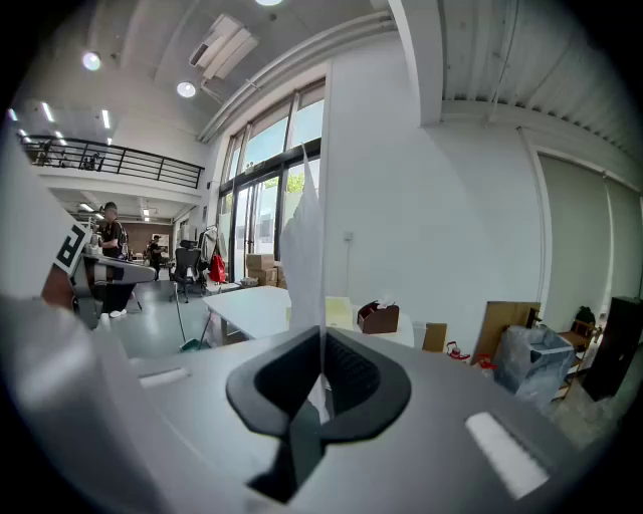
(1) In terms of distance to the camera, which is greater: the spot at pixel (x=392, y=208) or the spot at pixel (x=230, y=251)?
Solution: The spot at pixel (x=230, y=251)
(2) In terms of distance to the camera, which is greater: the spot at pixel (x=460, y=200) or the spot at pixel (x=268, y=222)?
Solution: The spot at pixel (x=268, y=222)
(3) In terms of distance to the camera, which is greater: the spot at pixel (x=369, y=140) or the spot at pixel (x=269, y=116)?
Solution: The spot at pixel (x=269, y=116)
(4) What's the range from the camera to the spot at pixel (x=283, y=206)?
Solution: Roughly 8.0 feet
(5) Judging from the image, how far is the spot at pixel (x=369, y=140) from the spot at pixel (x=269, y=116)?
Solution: Roughly 10.2 feet
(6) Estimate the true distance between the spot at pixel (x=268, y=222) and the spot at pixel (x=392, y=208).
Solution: Roughly 6.8 feet
